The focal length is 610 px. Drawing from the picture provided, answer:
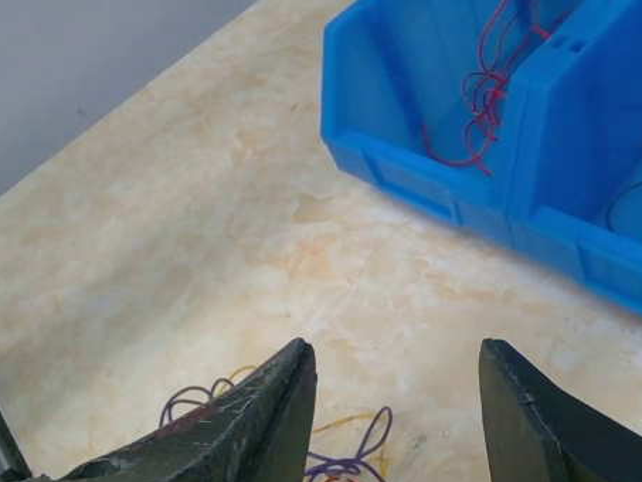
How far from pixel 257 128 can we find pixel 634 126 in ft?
1.054

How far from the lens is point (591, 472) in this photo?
0.210ft

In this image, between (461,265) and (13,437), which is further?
(13,437)

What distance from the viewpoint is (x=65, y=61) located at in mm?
682

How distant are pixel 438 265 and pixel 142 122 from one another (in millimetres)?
381

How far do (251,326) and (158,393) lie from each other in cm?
7.0

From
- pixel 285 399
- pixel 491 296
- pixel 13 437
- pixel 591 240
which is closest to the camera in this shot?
pixel 285 399

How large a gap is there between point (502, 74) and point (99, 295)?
345 mm

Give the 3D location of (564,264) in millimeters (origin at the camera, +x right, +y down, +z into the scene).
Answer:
(123, 12, 295)

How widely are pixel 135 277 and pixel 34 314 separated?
3.41 inches

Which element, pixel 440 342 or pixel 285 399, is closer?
pixel 285 399

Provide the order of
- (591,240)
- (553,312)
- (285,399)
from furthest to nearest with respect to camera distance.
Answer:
(553,312) → (591,240) → (285,399)

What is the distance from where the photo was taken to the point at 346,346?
1.180 feet

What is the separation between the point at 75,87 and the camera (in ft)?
2.287

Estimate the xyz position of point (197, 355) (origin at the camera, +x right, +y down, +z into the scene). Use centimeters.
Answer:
(-7.6, 7.3, 40.4)

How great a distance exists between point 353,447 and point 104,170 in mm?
395

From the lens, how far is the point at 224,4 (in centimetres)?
75.1

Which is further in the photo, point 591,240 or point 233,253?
point 233,253

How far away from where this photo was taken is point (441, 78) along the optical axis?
0.436m

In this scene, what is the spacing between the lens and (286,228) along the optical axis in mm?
448

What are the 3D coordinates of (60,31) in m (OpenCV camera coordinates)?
(-0.257, -0.209, 0.668)

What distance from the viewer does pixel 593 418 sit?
0.088m

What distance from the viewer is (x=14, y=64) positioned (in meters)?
0.658
